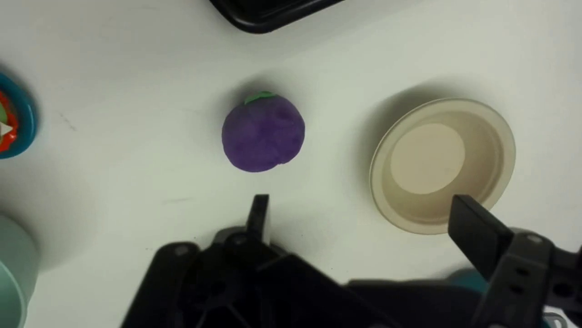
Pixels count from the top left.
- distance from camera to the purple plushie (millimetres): 292
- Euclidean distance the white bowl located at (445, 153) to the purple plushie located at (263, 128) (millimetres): 223
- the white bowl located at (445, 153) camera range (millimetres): 386
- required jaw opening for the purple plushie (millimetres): 77
